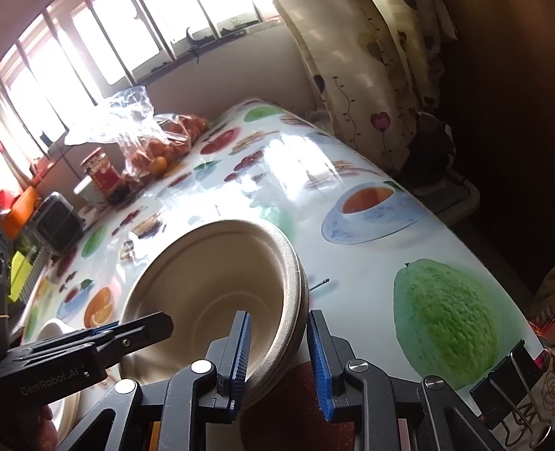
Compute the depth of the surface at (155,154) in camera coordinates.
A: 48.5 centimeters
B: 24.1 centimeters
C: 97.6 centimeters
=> A
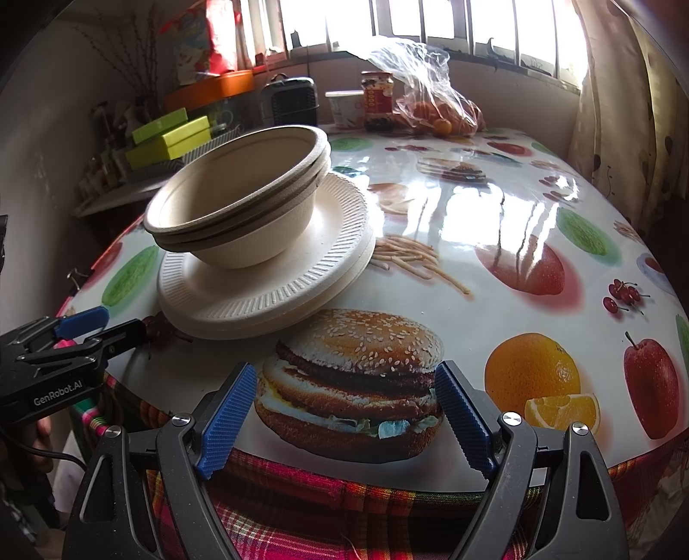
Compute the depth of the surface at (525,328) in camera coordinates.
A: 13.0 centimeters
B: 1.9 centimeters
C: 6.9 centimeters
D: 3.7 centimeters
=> A
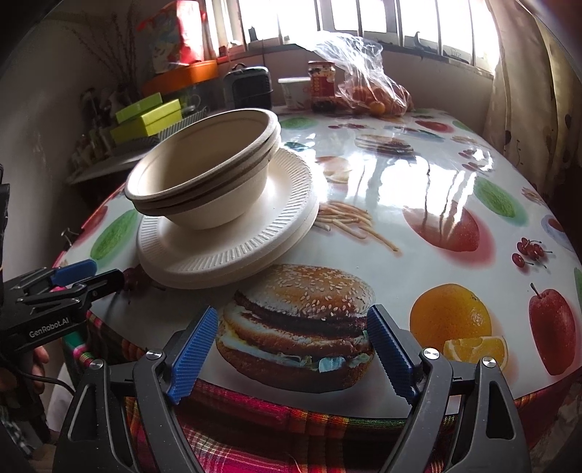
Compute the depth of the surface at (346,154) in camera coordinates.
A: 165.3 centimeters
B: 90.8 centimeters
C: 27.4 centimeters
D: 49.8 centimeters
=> C
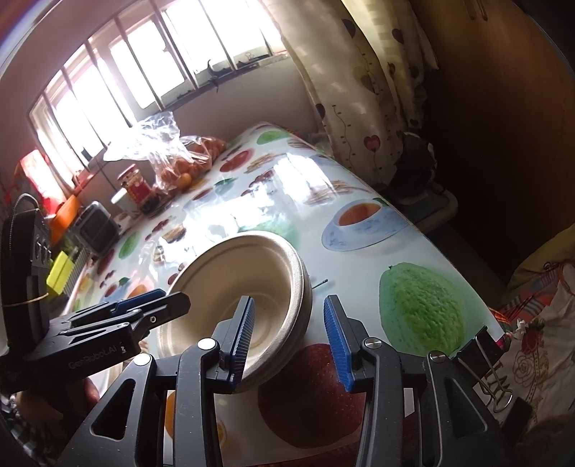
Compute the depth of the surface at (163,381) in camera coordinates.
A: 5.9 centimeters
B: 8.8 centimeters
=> A
